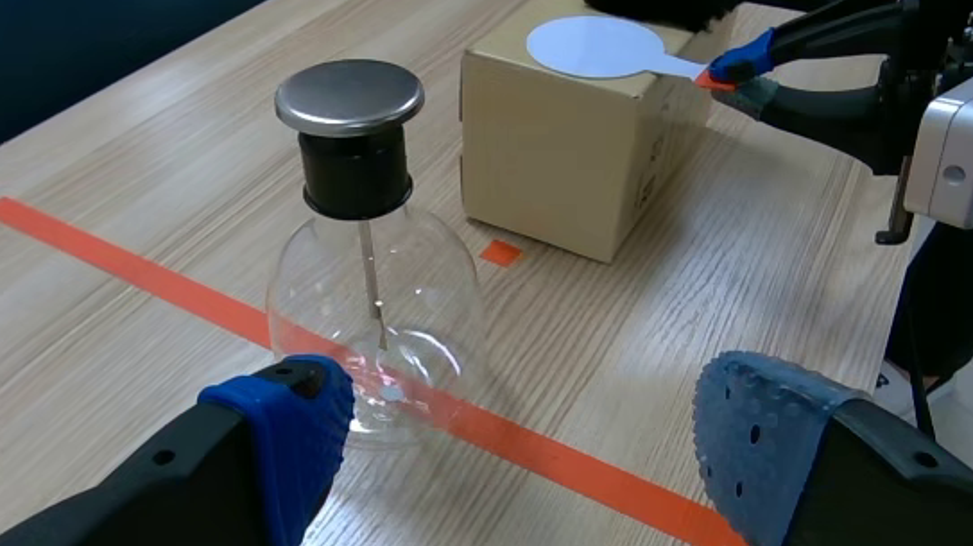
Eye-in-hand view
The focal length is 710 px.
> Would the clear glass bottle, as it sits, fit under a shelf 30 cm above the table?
yes
